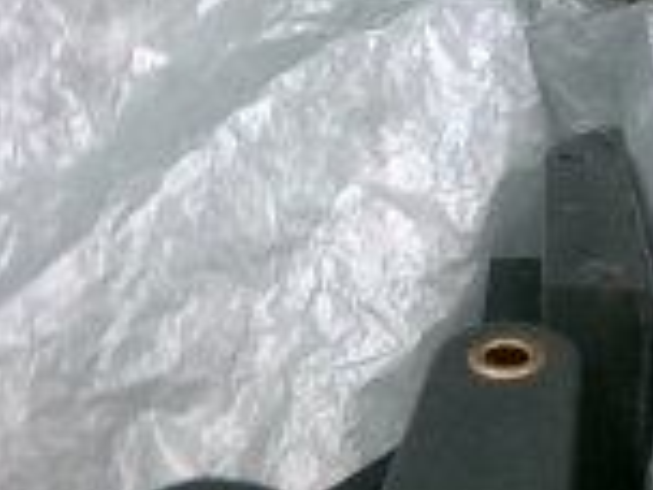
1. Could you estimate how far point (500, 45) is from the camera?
133 millimeters
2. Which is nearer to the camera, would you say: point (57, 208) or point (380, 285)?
Point (380, 285)
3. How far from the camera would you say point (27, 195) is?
149 millimeters
